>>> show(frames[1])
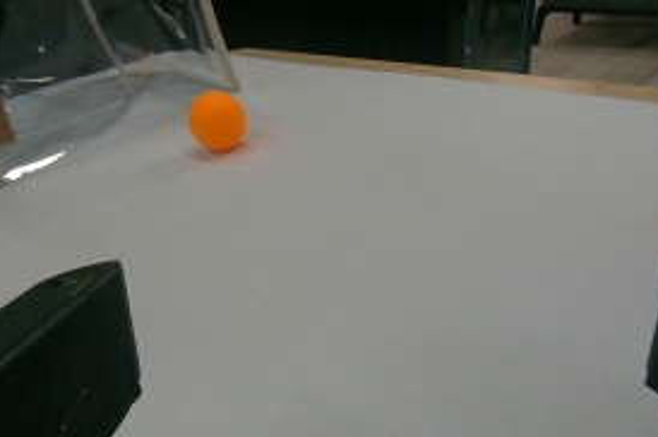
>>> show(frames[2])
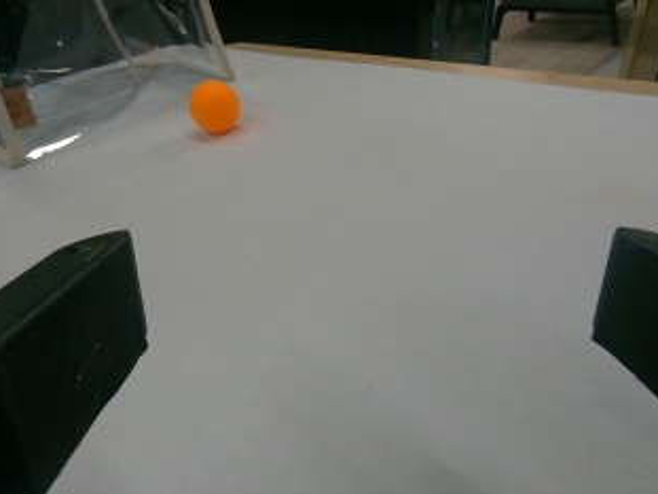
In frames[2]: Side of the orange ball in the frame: left.
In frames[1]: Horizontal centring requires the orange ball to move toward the right.
